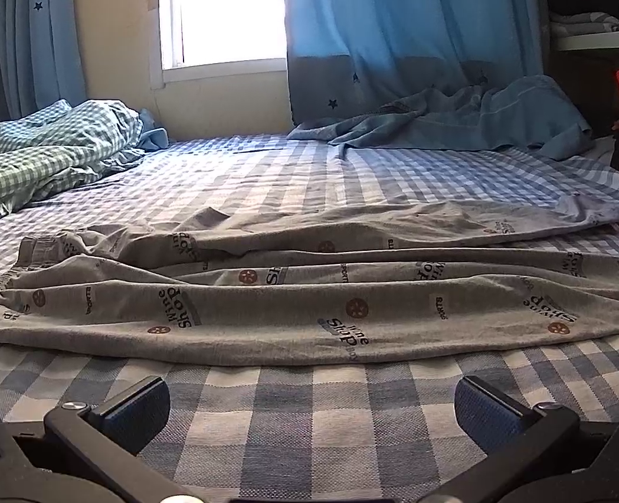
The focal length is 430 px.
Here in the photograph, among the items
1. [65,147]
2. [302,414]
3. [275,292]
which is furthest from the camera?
[65,147]

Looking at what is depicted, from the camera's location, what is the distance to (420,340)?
27.8 cm

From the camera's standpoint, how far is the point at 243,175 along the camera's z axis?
2.821 feet

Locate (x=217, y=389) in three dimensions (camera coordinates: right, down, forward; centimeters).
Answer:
(-5.3, 7.9, 24.4)

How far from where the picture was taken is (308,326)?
0.997 ft

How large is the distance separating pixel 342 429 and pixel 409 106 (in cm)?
132.0

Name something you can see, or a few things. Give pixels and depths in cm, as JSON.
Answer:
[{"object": "pants", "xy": [307, 303], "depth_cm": 31.9}]

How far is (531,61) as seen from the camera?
1.266m

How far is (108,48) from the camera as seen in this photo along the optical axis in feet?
4.687

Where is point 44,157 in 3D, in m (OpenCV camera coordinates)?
(-0.576, -0.210, 0.824)

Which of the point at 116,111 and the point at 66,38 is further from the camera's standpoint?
the point at 66,38

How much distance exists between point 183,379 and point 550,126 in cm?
119.5

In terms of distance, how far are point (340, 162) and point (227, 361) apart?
2.370 ft

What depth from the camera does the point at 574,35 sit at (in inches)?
44.20

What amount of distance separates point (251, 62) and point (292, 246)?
4.093 ft

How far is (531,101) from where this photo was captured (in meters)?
1.148

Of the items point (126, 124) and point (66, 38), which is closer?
point (126, 124)

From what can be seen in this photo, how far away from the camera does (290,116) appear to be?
151.0 cm
